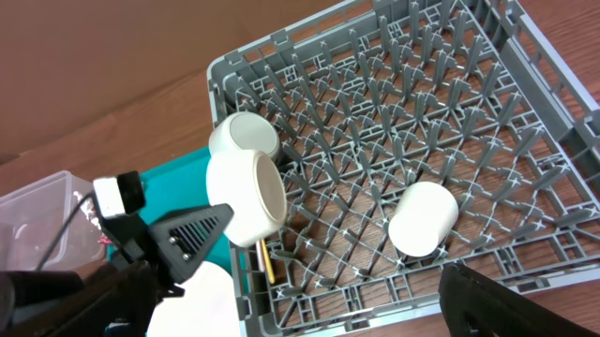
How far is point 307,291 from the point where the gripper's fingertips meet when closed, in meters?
0.41

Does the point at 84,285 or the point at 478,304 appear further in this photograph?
the point at 84,285

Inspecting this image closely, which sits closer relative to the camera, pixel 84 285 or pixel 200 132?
pixel 84 285

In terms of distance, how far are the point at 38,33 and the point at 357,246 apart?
697mm

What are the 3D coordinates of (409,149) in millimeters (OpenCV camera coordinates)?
(180, -28, 490)

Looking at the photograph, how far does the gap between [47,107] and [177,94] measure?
32.6cm

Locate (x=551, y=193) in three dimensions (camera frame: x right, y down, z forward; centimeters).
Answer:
(33.9, 3.5, 40.1)

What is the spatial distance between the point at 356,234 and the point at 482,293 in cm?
40.5

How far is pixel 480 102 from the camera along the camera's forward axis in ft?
1.55

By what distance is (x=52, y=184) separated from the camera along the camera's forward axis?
2.055ft

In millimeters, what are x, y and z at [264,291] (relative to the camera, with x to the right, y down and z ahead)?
(-51, 194, 473)

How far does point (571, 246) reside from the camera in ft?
1.24

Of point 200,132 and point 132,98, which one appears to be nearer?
point 200,132

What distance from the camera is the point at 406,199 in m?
0.39

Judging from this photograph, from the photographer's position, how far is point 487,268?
40.4 centimetres

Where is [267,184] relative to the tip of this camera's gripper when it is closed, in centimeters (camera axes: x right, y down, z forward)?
(-3.2, -1.5, 24.1)

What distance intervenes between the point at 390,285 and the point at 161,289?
30.6cm

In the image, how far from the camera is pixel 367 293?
0.44 metres

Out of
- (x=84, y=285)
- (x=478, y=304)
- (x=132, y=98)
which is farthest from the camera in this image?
(x=132, y=98)

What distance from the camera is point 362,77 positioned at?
554 millimetres

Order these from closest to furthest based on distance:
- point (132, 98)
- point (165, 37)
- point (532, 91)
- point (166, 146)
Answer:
point (532, 91) → point (165, 37) → point (166, 146) → point (132, 98)

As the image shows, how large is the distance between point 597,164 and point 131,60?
82.3 cm

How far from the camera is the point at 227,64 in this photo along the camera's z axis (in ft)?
1.89

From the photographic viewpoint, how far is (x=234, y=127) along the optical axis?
0.47m

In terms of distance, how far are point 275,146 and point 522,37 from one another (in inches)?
15.63

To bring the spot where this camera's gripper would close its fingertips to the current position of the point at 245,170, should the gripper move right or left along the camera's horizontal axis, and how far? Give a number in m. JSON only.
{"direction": "left", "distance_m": 0.054}

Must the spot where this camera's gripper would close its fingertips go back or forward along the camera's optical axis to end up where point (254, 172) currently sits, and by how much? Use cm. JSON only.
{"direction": "forward", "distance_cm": 22.5}
